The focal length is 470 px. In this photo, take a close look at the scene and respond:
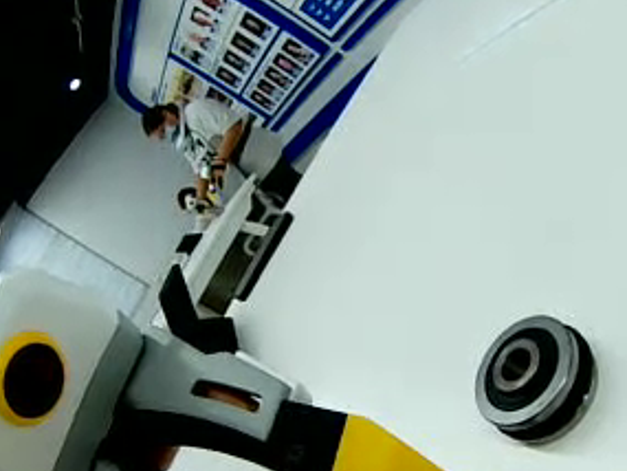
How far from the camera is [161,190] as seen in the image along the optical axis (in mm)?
4295

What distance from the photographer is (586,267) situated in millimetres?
163

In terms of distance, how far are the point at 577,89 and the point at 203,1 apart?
3.088 m

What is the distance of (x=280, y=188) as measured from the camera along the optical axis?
100.87 inches

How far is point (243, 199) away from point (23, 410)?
2121 millimetres

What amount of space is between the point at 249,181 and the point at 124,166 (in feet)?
8.429

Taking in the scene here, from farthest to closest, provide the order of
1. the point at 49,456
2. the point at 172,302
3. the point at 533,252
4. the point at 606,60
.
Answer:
the point at 172,302 → the point at 606,60 → the point at 533,252 → the point at 49,456

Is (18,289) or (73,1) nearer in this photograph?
(18,289)

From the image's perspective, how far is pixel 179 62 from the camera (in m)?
3.473

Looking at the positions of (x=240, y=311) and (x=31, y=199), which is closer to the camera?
(x=240, y=311)

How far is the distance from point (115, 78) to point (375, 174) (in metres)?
4.289

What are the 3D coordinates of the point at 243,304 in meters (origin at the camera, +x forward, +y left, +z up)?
(0.683, 0.105, -0.101)

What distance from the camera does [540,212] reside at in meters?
0.210

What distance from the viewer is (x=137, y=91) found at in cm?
404.2

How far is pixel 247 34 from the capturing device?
2.924 metres

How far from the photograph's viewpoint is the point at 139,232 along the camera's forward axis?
4.179 meters

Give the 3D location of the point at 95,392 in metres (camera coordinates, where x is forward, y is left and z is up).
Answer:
(0.132, 0.071, -0.048)

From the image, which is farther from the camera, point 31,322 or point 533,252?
point 533,252

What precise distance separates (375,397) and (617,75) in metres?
0.229

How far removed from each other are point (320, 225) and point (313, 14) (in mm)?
2401

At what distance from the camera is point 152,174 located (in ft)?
14.125

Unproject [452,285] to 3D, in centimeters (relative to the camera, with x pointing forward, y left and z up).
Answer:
(24.1, -7.4, -2.5)

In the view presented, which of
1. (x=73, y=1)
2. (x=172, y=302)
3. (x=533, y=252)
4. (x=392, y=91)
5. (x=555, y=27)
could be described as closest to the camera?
(x=533, y=252)
